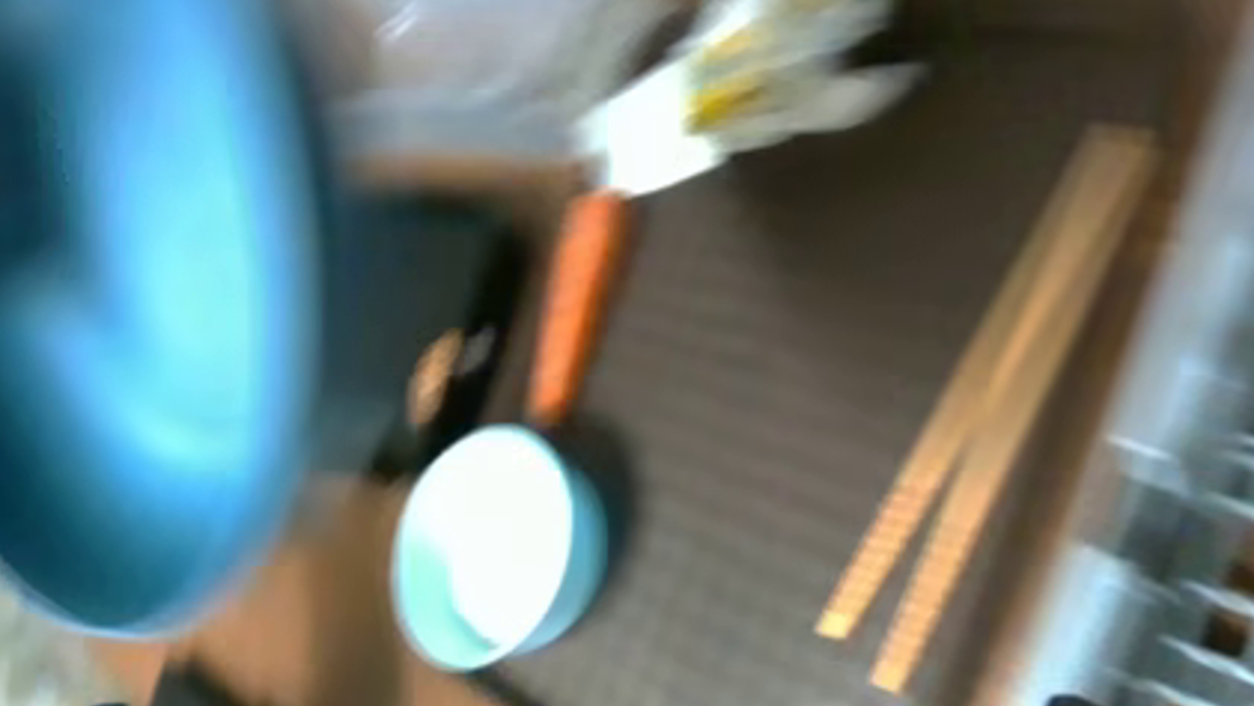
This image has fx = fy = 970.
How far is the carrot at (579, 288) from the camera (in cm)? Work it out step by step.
Physical size: about 13.1 cm
Edge pixels: (546, 423), (603, 192)
Apparent size = sqrt((603 - 546)^2 + (423 - 192)^2) = 238 px
Distance from the camera = focal length * physical size / apparent size = 970 * 13.1 / 238 = 53.4 cm
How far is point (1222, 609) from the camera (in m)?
0.321
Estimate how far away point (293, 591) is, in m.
0.670
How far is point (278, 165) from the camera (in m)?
0.168
